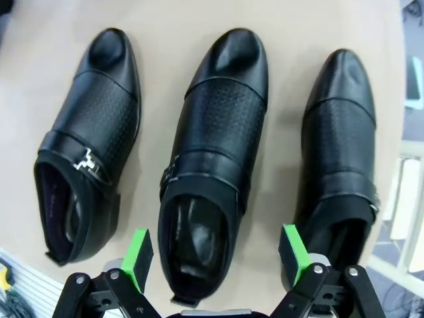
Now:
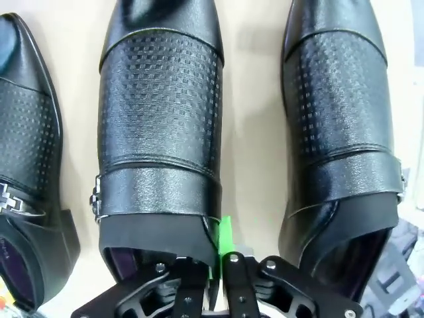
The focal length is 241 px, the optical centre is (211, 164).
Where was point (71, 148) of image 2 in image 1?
[141, 145]
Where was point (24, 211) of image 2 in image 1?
[97, 174]
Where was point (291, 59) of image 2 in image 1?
[310, 115]
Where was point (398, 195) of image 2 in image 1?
[371, 205]
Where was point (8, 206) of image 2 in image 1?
[87, 166]
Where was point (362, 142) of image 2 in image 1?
[348, 165]
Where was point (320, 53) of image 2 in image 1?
[328, 112]
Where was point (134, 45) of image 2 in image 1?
[216, 85]
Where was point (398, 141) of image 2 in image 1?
[384, 186]
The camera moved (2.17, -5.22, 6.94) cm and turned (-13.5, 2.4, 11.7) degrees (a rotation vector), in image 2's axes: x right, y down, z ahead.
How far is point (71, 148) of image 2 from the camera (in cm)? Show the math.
Match in image 1: (141, 145)
Lens distortion: too large to triangulate
Depth ≈ 19.0 cm
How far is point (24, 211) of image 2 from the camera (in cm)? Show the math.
Match in image 1: (97, 174)
Lens distortion: too large to triangulate
Depth ≈ 14.3 cm
